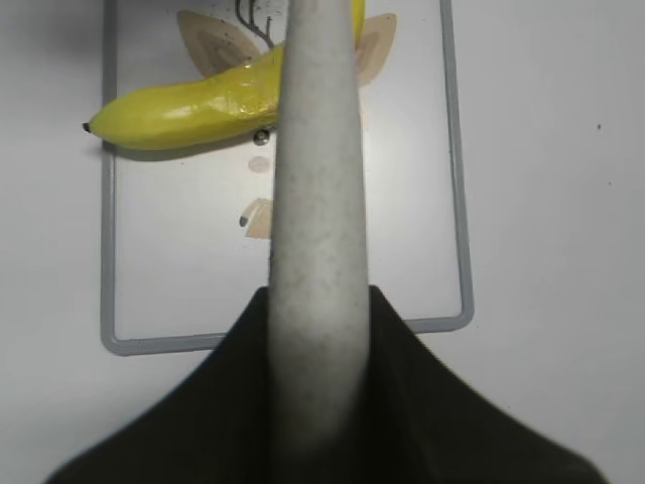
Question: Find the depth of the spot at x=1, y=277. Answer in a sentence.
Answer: Its depth is about 28.6 cm.

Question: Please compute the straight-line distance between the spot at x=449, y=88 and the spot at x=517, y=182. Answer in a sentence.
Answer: It comes to 7.3 cm.

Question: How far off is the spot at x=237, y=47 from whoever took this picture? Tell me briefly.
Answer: About 30.6 cm from the camera.

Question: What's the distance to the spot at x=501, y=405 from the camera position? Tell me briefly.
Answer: 29.9 cm, roughly.

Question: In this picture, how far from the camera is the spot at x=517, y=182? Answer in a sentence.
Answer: I'd estimate 31.3 cm.

